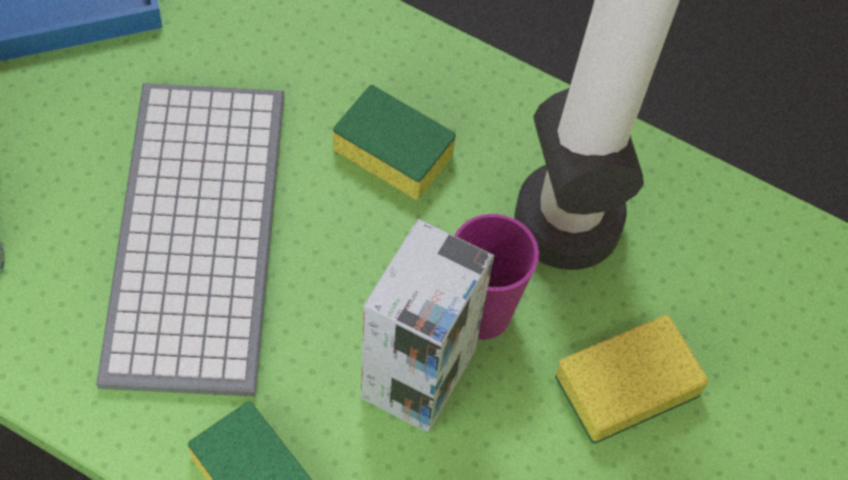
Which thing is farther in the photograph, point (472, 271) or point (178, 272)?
point (178, 272)

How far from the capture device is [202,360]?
1195mm

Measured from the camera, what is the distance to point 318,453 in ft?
3.856

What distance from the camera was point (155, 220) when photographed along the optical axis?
125.4 centimetres

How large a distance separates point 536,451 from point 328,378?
183 mm

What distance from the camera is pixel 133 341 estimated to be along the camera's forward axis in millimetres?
1200

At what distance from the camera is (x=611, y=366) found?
1191 mm

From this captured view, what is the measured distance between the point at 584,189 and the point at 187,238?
0.346m

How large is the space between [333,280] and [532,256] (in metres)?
0.193

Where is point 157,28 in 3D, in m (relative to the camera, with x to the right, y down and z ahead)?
(-0.253, -0.201, 1.375)

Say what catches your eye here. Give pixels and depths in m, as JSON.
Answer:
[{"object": "box", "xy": [423, 324], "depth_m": 1.046}, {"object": "keyboard", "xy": [194, 242], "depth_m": 1.249}]

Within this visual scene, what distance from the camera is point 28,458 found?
1.892 metres

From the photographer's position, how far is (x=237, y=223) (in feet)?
4.122

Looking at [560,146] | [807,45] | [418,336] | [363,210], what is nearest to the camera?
[418,336]

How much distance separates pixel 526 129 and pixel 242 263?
297 mm

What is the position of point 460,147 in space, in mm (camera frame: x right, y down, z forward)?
(33, -85, 1327)

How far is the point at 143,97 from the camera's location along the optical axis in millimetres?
1319

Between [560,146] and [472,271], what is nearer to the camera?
[472,271]
